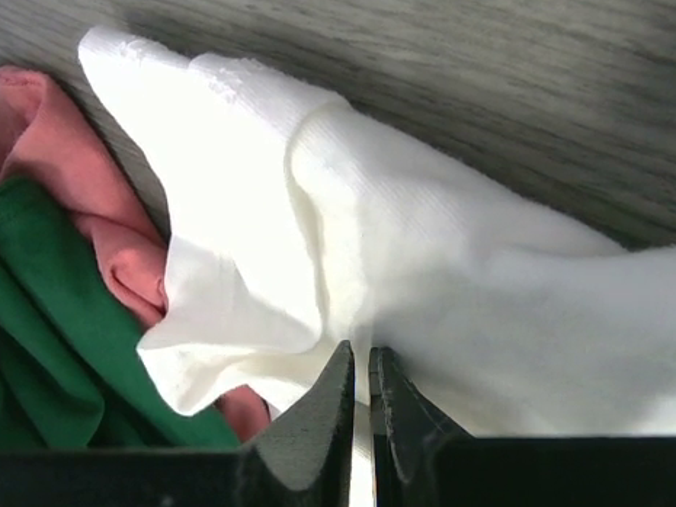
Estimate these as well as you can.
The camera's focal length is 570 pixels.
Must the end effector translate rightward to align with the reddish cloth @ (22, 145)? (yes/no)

No.

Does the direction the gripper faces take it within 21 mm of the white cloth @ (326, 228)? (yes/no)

No.

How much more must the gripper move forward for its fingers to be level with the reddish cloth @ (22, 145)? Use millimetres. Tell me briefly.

About 57 mm, forward only.

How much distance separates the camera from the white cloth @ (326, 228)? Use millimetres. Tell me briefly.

About 119 mm from the camera.

